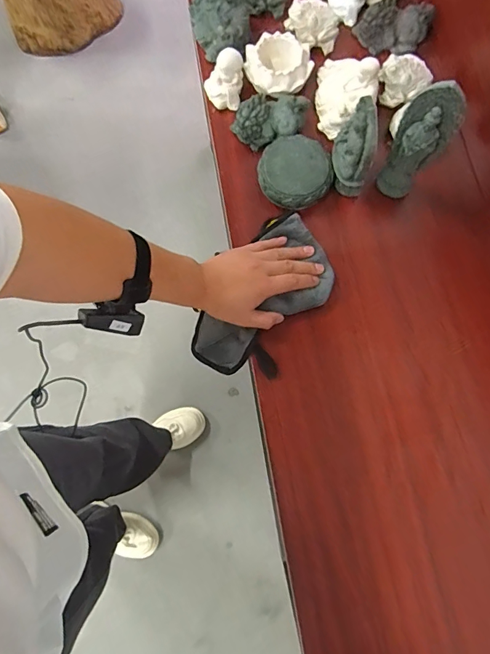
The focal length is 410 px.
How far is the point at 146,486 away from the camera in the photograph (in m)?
1.401

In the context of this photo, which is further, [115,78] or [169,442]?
[115,78]

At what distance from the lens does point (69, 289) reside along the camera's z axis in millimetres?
404

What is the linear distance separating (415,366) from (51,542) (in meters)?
0.536

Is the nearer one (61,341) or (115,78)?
(61,341)

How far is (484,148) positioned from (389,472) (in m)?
0.550

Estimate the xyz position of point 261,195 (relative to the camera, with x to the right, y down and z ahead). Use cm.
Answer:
(2.5, -20.3, 63.0)

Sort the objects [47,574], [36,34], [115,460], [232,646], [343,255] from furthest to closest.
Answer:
[36,34], [232,646], [115,460], [343,255], [47,574]

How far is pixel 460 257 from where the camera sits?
62.8 centimetres

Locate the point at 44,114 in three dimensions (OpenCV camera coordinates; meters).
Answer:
(-0.915, -0.968, 1.852)

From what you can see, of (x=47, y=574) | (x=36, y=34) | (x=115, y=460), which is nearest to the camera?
(x=47, y=574)

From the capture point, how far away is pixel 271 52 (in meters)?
0.663

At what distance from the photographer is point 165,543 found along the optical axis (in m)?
1.360

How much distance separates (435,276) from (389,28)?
42.7 cm

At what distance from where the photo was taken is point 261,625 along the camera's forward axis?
4.295ft

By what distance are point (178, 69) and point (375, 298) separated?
1686 mm

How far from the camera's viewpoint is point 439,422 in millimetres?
548

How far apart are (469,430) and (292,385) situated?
24.3cm

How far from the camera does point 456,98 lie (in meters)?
0.483

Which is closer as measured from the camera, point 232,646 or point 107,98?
point 232,646

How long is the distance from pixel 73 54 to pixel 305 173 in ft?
5.981

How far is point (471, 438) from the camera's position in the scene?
543mm

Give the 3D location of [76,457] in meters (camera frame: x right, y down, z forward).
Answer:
(-0.325, 0.250, 0.782)
